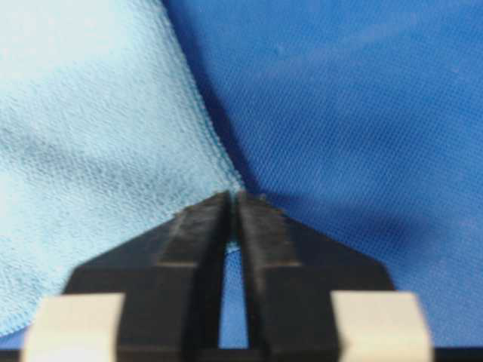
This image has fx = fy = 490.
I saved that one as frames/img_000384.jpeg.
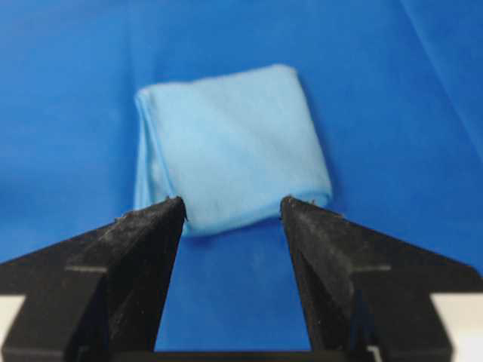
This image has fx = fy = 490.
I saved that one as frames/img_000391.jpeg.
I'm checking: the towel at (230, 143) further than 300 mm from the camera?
yes
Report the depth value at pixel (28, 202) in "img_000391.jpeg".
402 mm
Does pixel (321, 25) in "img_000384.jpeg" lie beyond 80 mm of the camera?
yes
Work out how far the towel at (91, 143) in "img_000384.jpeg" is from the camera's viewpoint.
171 mm
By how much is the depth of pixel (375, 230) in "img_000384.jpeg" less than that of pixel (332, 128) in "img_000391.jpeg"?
249 mm
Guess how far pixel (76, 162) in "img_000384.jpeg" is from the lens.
171 mm
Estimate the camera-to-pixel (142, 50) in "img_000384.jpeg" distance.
172 mm
